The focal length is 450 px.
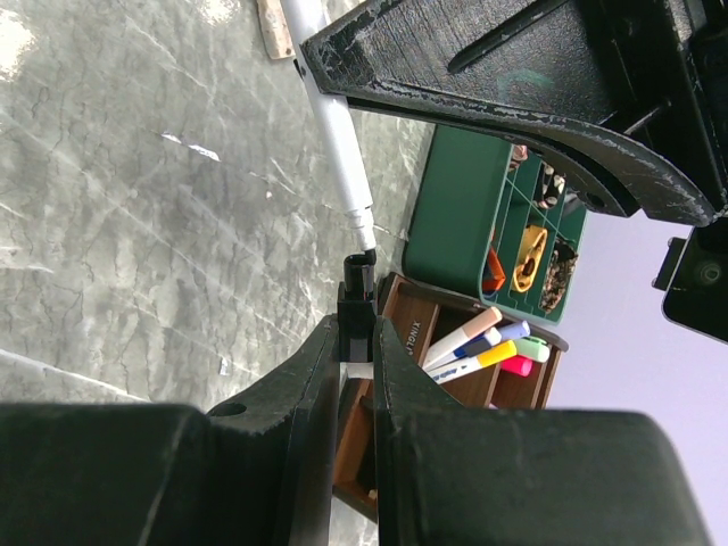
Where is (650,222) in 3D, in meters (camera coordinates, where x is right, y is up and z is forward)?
(0.357, 0.062, 0.571)

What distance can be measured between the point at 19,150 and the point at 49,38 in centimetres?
4.8

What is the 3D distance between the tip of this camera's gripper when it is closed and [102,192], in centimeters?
14.6

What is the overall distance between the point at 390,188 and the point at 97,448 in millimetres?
366

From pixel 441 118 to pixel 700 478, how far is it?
1.878 ft

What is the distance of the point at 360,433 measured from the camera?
1.251 ft

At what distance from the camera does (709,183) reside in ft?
0.41

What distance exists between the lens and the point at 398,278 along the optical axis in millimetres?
393

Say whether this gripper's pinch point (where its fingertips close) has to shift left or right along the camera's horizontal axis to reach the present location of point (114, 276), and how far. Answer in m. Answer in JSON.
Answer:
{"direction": "left", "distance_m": 0.122}

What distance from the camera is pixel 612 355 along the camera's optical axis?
564mm

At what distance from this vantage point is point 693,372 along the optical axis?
0.51 meters

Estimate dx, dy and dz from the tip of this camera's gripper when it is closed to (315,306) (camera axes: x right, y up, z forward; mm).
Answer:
(-38, -9, 190)

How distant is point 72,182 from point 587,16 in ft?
0.69

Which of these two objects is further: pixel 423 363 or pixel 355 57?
pixel 423 363

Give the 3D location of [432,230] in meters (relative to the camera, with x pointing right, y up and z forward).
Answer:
(0.054, 0.036, 0.401)

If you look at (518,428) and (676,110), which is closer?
(518,428)

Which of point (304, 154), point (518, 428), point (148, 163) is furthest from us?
point (304, 154)

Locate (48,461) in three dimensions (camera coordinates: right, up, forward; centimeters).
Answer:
(-2.3, -1.3, 3.1)

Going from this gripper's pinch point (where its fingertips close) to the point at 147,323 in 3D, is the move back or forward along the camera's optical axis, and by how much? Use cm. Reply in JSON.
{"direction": "forward", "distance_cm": 8.8}

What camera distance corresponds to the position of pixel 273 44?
258 mm

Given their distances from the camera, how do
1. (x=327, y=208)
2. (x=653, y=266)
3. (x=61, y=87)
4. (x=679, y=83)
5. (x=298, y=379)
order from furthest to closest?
(x=653, y=266) → (x=327, y=208) → (x=61, y=87) → (x=679, y=83) → (x=298, y=379)

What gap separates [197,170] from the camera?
0.24m

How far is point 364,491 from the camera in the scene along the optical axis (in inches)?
14.49

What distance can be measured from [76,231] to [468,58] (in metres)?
0.19

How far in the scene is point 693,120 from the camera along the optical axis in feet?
0.38

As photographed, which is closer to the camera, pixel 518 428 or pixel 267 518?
pixel 518 428

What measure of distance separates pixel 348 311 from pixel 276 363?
20.3 cm
